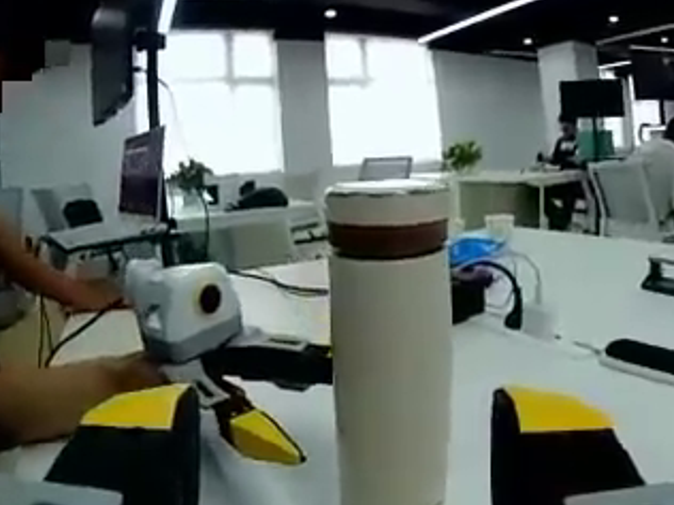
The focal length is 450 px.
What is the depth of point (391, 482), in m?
0.202
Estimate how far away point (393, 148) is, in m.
5.405
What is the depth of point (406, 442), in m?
0.200
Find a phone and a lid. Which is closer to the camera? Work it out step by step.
Phone: pixel (640, 359), depth ≈ 37.8 cm
Lid: pixel (365, 203), depth ≈ 19.3 cm
Depths: 19.3 < 37.8
Closer to the camera: lid
